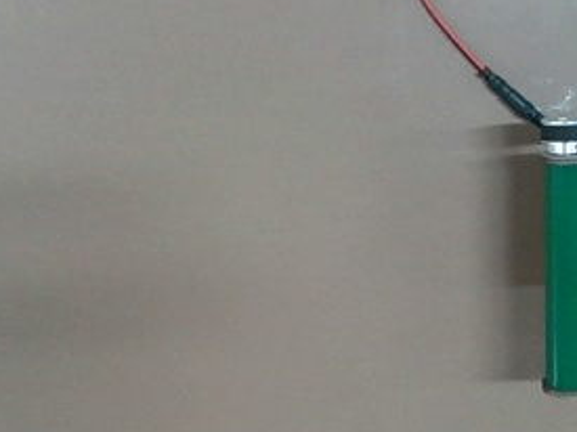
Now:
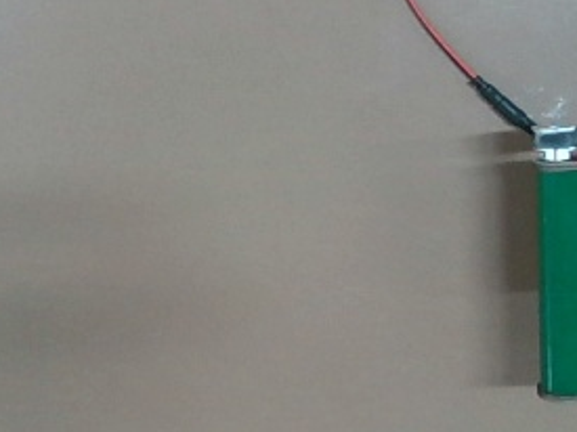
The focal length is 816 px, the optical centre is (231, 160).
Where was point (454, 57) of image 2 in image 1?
[462, 48]
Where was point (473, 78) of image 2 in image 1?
[481, 69]
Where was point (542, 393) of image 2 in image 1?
[547, 388]
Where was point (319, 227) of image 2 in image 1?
[323, 219]
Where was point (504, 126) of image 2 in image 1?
[512, 119]
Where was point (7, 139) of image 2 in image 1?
[8, 127]
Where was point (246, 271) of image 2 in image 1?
[249, 263]
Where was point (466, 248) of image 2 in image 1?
[472, 242]
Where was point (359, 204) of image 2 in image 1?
[364, 196]
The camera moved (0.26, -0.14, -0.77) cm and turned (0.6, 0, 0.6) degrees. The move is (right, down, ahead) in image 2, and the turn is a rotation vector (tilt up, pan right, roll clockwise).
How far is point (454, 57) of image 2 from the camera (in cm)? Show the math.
Match in image 1: (462, 48)
Lens distortion: small
With the camera's turn undone = (462, 48) rotated by (-0.6, 0, -0.6) degrees = (461, 54)
Parallax in x = 461 − 454 = 7 px, too small to triangulate
Estimated depth ≈ 56.7 cm
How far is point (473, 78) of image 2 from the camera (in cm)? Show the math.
Match in image 1: (481, 69)
Lens distortion: small
With the camera's turn undone = (481, 69) rotated by (-0.6, 0, -0.6) degrees = (480, 75)
Parallax in x = 480 − 473 = 7 px, too small to triangulate
Estimated depth ≈ 56.8 cm
